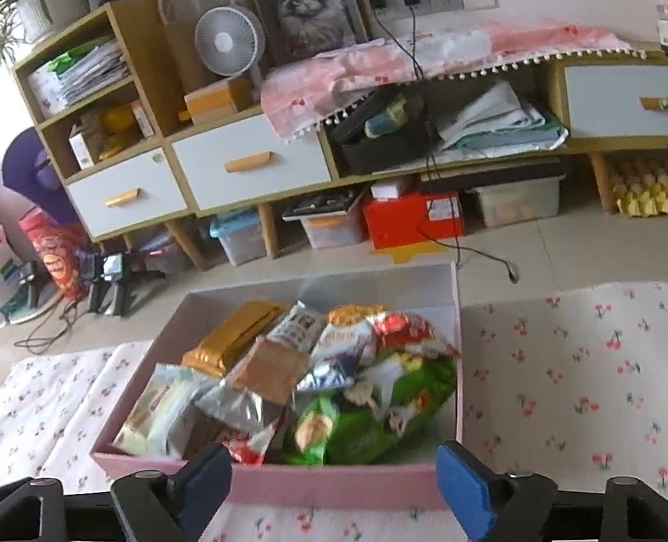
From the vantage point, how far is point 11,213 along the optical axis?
5.480 feet

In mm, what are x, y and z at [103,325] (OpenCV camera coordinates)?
(-674, 144, 1281)

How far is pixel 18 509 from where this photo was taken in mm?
67

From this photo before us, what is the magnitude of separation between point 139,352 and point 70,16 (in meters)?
1.125

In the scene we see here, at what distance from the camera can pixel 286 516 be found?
26.9 cm

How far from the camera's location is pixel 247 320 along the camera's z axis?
0.390 m

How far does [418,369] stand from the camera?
0.283m

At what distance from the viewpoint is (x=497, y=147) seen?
0.968 metres

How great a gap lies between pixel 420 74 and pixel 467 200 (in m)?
0.350

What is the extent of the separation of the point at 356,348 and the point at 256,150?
890 millimetres

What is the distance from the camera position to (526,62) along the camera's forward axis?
868 mm

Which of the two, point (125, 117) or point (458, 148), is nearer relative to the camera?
point (458, 148)

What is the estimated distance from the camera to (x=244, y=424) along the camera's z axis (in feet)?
0.977

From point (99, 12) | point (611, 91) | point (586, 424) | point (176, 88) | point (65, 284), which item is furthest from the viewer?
point (65, 284)

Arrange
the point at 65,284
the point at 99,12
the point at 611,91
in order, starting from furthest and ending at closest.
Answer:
1. the point at 65,284
2. the point at 99,12
3. the point at 611,91

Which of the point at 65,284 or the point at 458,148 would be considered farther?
the point at 65,284

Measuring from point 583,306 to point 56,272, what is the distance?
5.293ft

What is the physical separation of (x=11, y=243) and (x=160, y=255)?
0.922 m

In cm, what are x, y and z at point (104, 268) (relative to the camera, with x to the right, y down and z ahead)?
(-66.9, -2.2, 129.2)

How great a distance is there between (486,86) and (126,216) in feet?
3.302

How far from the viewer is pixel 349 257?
119.0 cm

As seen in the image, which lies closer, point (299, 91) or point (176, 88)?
point (299, 91)

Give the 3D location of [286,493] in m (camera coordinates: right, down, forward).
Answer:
(-0.029, 0.132, 0.263)
